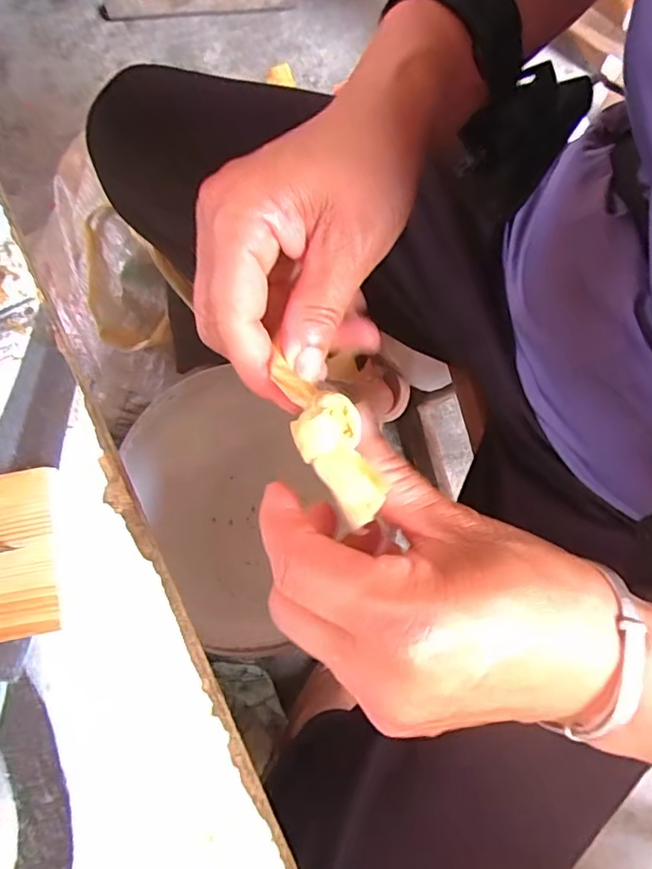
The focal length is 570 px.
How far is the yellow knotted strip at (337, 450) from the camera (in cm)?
19.0
